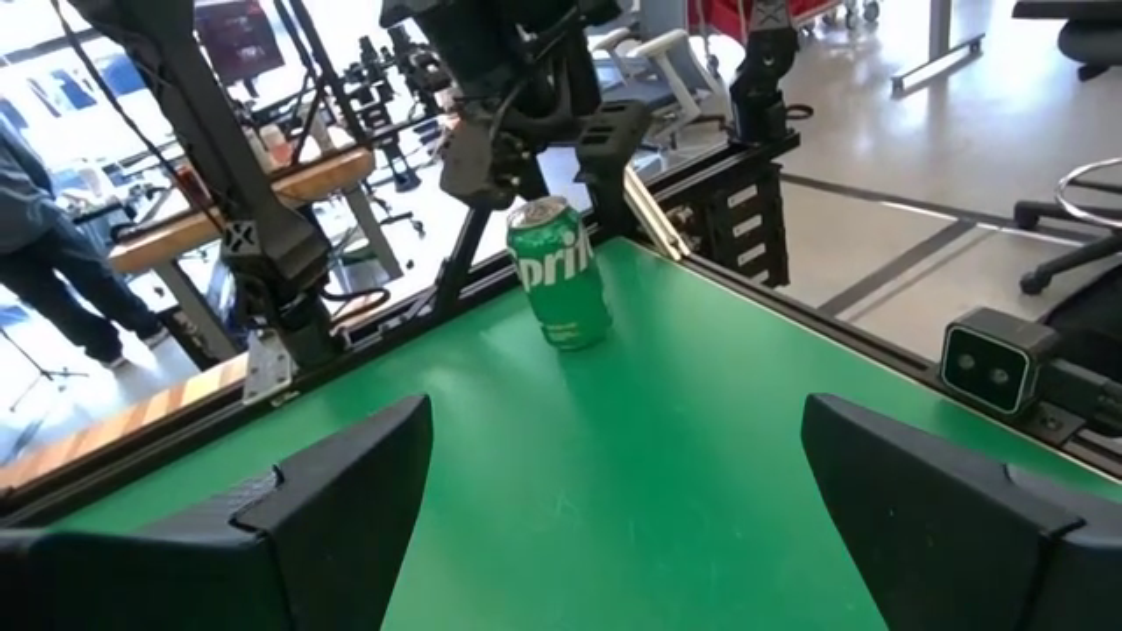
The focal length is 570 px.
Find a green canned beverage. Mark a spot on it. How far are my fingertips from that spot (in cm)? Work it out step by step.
Where the fingertips would meet: at (619, 420), depth ≈ 11.0 cm
Green canned beverage: at (561, 272), depth ≈ 48.1 cm
Forward = object depth - fingertip depth = 48.1 - 11.0 = 37.1 cm
Right of the fingertips ≈ -1.4 cm
Down from the fingertips ≈ -6.0 cm
Total distance = sqrt(forward^2 + right^2 + down^2) = sqrt(37.1^2 + (-1.4)^2 + (-6.0)^2) = 37.6 cm
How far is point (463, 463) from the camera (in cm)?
43.7
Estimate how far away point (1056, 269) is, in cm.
149.6
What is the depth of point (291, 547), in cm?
6.2
